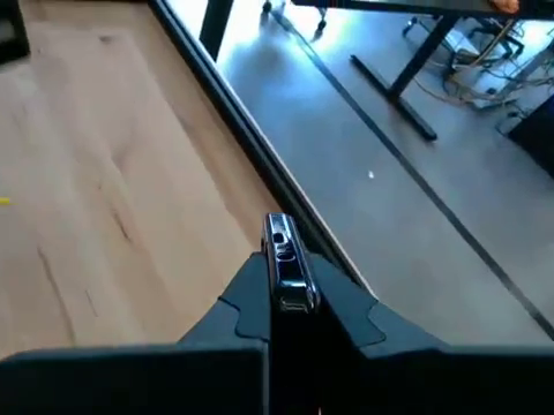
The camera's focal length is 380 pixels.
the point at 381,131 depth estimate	211.9 centimeters
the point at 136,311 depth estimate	29.1 centimeters
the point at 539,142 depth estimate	249.0 centimeters
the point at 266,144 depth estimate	42.9 centimeters
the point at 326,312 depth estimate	7.8 centimeters
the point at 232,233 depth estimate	36.7 centimeters
